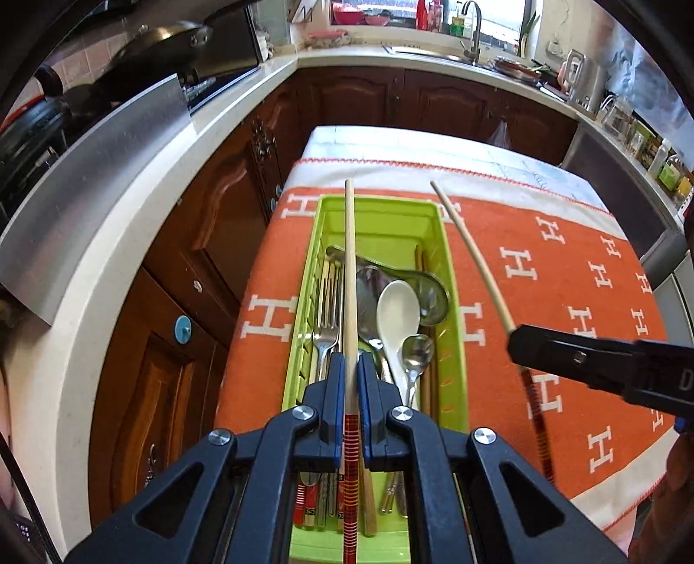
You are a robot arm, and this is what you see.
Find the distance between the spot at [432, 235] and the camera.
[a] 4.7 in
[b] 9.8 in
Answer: [b] 9.8 in
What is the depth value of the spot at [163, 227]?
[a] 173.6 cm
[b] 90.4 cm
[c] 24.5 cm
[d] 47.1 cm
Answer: [c] 24.5 cm
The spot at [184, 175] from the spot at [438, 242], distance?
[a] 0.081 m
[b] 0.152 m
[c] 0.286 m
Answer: [c] 0.286 m
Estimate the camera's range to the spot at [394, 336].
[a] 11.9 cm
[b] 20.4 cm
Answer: [b] 20.4 cm
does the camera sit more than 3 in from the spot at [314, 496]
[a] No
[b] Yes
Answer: [b] Yes
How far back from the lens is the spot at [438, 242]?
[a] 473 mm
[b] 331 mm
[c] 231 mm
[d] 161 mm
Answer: [c] 231 mm
